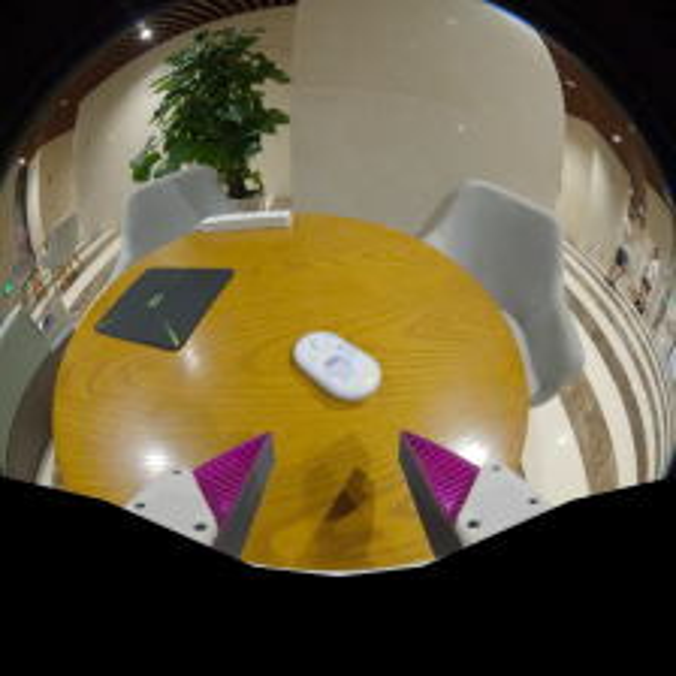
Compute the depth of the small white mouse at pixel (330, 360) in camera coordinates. 27.7 cm.
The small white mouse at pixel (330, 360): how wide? 5.2 cm.
